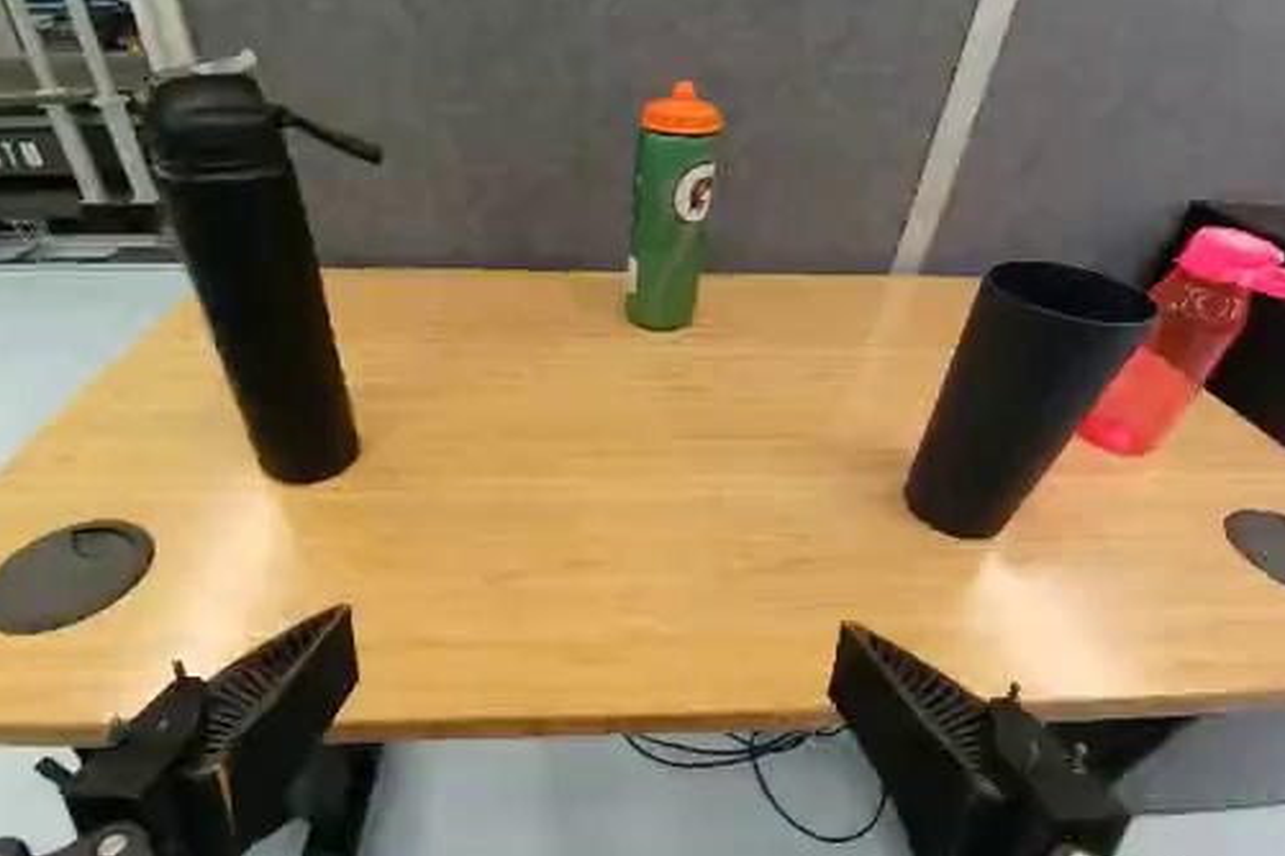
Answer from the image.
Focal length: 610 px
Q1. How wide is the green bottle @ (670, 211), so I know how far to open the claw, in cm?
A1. 7.3 centimetres

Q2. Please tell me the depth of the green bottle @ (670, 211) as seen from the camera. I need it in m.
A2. 0.573 metres

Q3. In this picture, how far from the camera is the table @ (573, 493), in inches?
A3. 17.5 inches

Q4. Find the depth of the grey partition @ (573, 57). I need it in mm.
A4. 649 millimetres

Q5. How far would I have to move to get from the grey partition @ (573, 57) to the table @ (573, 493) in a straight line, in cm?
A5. 51.0 centimetres

